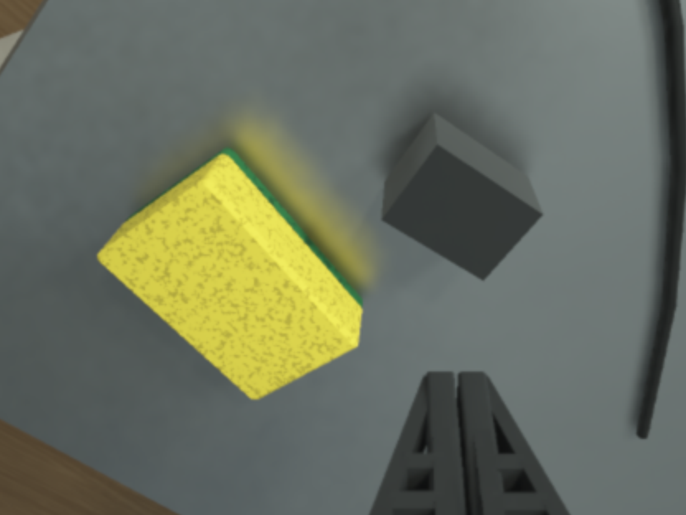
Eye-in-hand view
pixel (310,169) vs the block located at (459,198) farther: pixel (310,169)
camera depth of the sponge located at (236,278): 245 millimetres
pixel (180,218) distance from lens: 233 millimetres
pixel (206,111) distance to camera: 246 millimetres
pixel (556,184) camera range: 246 millimetres
camera depth of pixel (226,174): 237 millimetres
